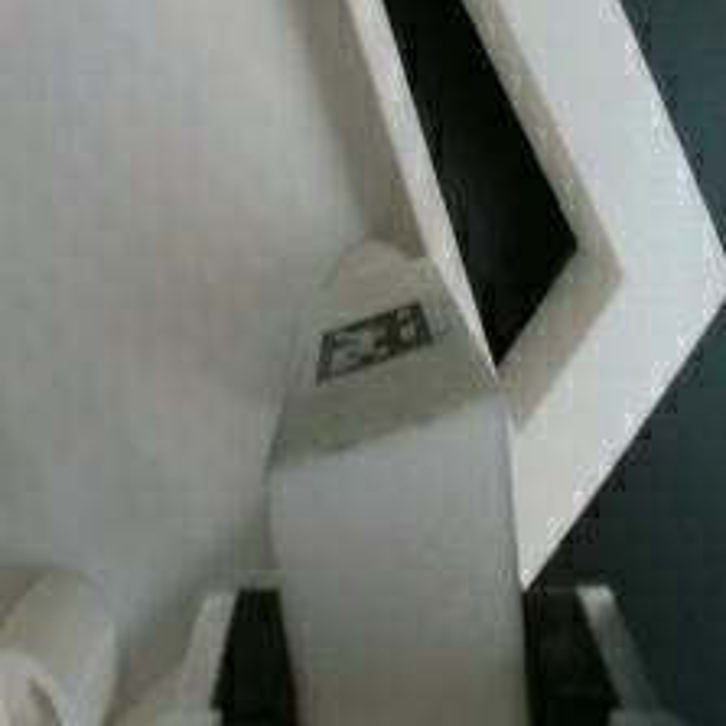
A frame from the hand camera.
Prompt: depth of the spot at pixel (43, 363)
Use mm. Digits only.
Response: 153

Prompt: Where along the depth axis is the spot at pixel (206, 389), counting from the camera? Use mm. Digits only.
Response: 153

Prompt: Would you say the spot at pixel (698, 236) sits under 65 millimetres away from the camera? (Y/N)
Response: N

Prompt: What's the camera's distance to the spot at pixel (581, 382)? Use mm. Digits only.
Response: 125

